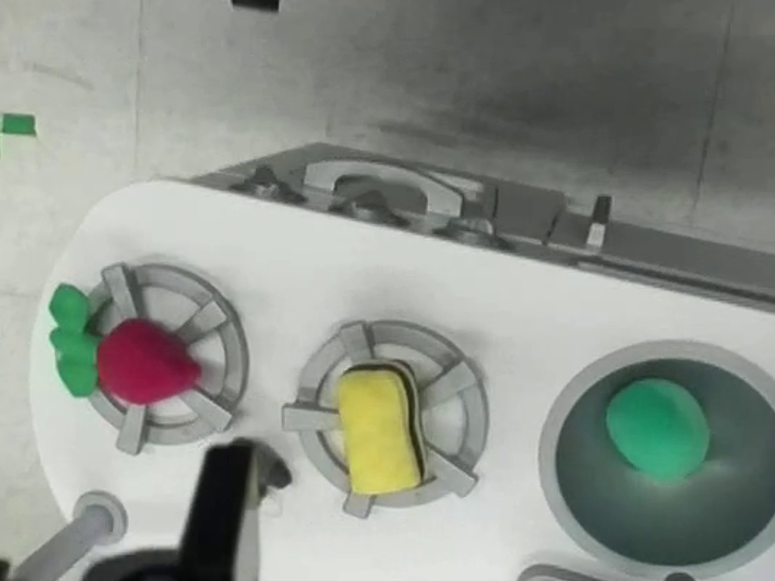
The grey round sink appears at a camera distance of 66.9 cm.
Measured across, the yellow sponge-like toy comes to 4.6 cm.
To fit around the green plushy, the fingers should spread 6.9 cm.
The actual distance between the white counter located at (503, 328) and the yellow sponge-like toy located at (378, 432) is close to 10.7 cm.
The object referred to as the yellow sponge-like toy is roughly 8.2 cm long.
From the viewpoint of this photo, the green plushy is 67.1 cm away.
